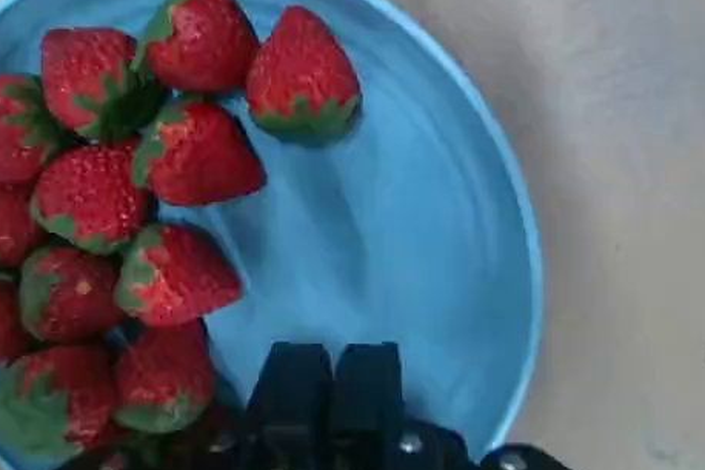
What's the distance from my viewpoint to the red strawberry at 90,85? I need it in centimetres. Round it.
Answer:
approx. 16 cm
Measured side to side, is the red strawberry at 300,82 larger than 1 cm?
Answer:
yes
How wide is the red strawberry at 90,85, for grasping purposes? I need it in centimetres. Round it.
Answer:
approx. 3 cm
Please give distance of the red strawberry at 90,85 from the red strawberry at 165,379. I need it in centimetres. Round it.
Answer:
approx. 9 cm
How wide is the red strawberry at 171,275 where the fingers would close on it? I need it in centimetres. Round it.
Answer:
approx. 3 cm
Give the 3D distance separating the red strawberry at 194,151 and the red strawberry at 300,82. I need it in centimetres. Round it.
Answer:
approx. 4 cm
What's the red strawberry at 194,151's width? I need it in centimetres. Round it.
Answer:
approx. 3 cm
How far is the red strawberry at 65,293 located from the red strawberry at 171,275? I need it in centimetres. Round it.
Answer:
approx. 4 cm
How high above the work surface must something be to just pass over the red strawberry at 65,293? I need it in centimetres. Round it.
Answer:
approx. 3 cm
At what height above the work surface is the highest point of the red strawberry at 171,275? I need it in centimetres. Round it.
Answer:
approx. 3 cm
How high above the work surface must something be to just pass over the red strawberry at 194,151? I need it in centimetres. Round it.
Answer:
approx. 3 cm
